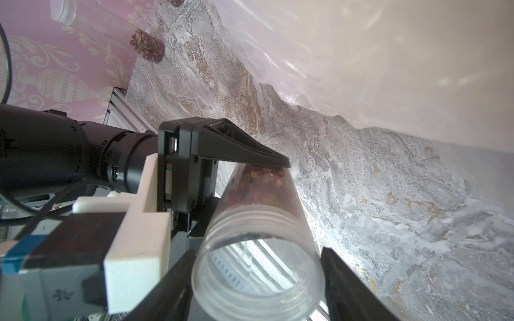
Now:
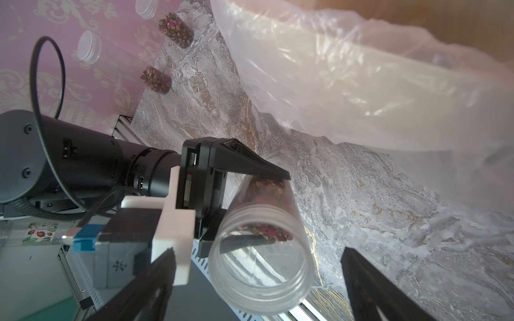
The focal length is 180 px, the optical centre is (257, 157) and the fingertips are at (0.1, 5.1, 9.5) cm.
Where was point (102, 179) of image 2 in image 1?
[60, 173]
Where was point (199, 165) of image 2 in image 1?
[180, 153]
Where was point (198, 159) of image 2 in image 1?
[178, 145]
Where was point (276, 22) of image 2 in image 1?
out of view
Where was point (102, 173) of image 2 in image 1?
[58, 166]
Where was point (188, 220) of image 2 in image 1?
[158, 228]
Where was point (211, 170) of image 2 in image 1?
[196, 158]
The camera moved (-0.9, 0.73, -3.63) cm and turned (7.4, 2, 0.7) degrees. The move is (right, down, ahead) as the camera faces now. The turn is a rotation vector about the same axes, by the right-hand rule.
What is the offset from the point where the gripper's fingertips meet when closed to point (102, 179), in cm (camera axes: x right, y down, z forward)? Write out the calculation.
In image 1: (60, 173)
Lens distortion: small
Corrected for the turn = (60, 173) rotated by (-7.4, -2, -0.7) degrees = (41, 201)
Parallax in x = 41 - 102 = -61 px
Pixels from centre = 41 - 257 = -216 px
Depth = (focal length * move right - pixels from centre * move ahead) / parallax = (180 * (-0.9) - (-216) * (-3.63)) / (-61) = (-162 - 784.08) / (-61) = -946.08 / (-61) = 15.5 cm
Right of the camera ~ -13.3 cm
Down from the camera ~ 1.7 cm
From the fingertips = (right, down, depth) - fingertips = (-13.3, 1.7, 15.5) - (0.1, 5.1, 9.5) = (-13.4, -3.4, 6.0) cm
Would the fingertips close on that exact spot? no
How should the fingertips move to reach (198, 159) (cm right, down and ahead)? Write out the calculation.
In image 1: (178, 145)
Lens distortion: small
Corrected for the turn = (178, 145) rotated by (-7.4, -2, -0.7) degrees = (170, 169)
Parallax in x = 170 - 198 = -28 px
Pixels from centre = 170 - 257 = -87 px
Depth = (focal length * move right - pixels from centre * move ahead) / parallax = (180 * (-0.9) - (-87) * (-3.63)) / (-28) = (-162 - 315.81) / (-28) = -477.81 / (-28) = 17.1 cm
Right of the camera = (x - centre x) * depth / focal length = (198 - 257) * 17.1 / 180 = -5.6 cm
Down from the camera = (y - centre y) * depth / focal length = (159 - 157) * 17.1 / 180 = 0.2 cm
From the fingertips = (right, down, depth) - fingertips = (-5.6, 0.2, 17.1) - (0.1, 5.1, 9.5) = (-5.7, -4.9, 7.6) cm
Would the fingertips close on that exact spot? no
